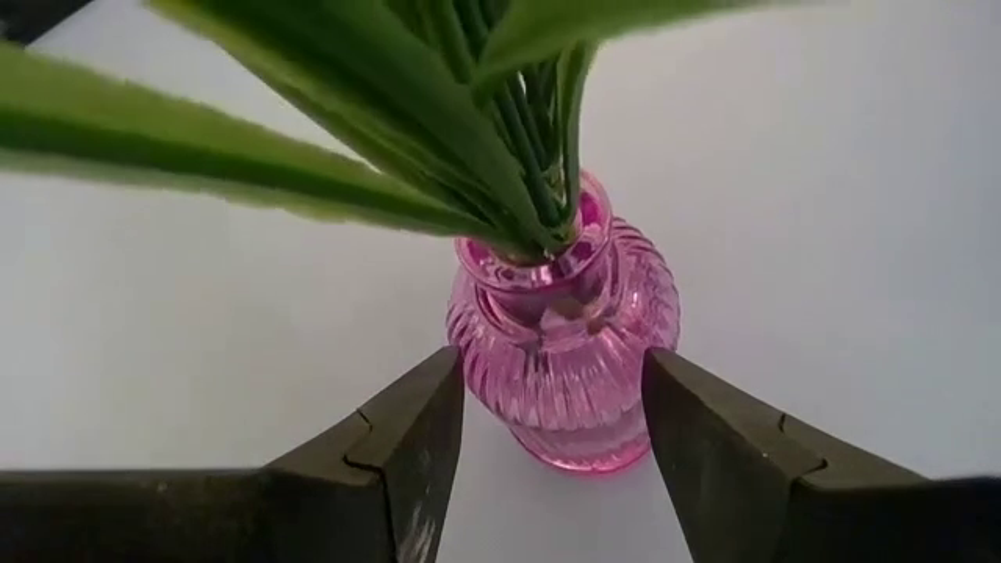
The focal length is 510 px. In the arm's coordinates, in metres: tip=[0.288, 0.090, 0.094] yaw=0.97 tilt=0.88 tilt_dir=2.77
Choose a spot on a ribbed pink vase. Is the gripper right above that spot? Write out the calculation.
Ribbed pink vase: at (557, 322)
Where the gripper would land: (569, 395)
Gap right in the image ≈ 0.000 m
Gap up in the image ≈ 0.014 m
Image right, in the arm's axes = (cos(yaw), sin(yaw)) = (cos(0.97), sin(0.97)) = (0.565, 0.825)
Image up, in the arm's axes = (-sin(yaw), cos(yaw)) = (-0.825, 0.565)
Move = gap right * image right + gap up * image up = 0.000 * (0.565, 0.825) + 0.014 * (-0.825, 0.565) = (-0.012, 0.008) m
Target = tip + move = (0.288, 0.090) + (-0.012, 0.008) = (0.276, 0.098) m
Length of the move = sqrt((-0.012)^2 + 0.008^2) = 0.014 m
Lined up (within 0.02 m)? 0.014 < 0.02, so yes
